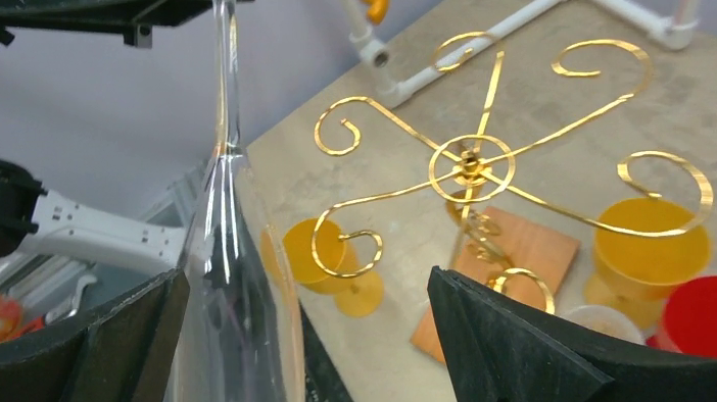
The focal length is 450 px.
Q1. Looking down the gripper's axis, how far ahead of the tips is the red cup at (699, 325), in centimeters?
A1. 7.2 centimeters

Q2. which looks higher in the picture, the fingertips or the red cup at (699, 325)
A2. The fingertips

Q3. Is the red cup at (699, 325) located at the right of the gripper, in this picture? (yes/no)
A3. Yes

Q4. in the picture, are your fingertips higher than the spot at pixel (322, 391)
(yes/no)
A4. Yes

